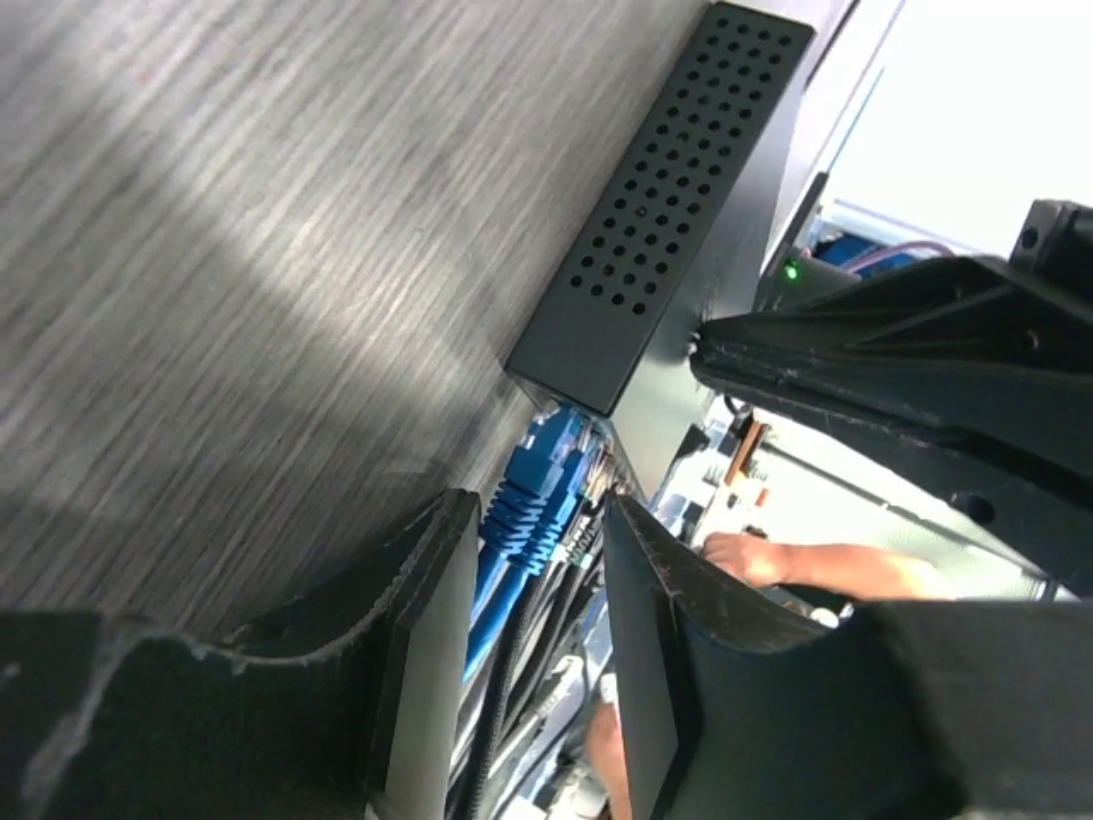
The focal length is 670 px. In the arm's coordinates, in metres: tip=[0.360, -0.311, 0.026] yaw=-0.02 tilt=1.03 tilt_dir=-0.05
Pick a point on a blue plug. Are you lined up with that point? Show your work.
Blue plug: at (543, 470)
Spot straight below the gripper: (531, 495)
Offset right in the picture ~ 0.004 m
Offset up in the picture ~ 0.005 m
Picture right, in the arm's axes = (cos(yaw), sin(yaw)) = (cos(-0.02), sin(-0.02)) = (1.000, -0.020)
Picture up, in the arm's axes = (-sin(yaw), cos(yaw)) = (0.020, 1.000)
Move = offset right * picture right + offset up * picture up = 0.004 * (1.000, -0.020) + 0.005 * (0.020, 1.000) = (0.004, 0.005) m
Target = tip + move = (0.360, -0.311) + (0.004, 0.005) = (0.364, -0.306) m
Length of the move = sqrt(0.004**2 + 0.005**2) = 0.006 m
Lined up (within 0.02 m)? 0.006 < 0.02, so yes
